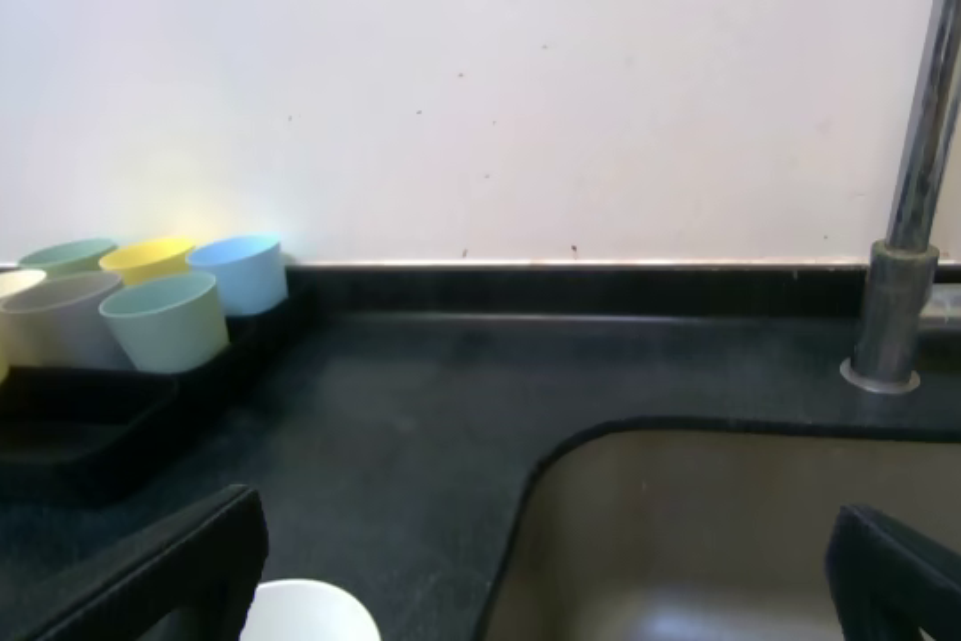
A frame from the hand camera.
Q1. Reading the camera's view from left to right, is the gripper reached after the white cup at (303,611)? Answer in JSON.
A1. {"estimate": "yes"}

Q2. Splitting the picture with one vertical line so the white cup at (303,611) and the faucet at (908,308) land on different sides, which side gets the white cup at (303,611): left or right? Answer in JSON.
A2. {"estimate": "left"}

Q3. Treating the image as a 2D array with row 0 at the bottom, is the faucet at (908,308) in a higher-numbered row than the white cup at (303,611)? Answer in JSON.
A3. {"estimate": "yes"}

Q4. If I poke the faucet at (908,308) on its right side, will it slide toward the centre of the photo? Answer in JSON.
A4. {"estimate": "yes"}

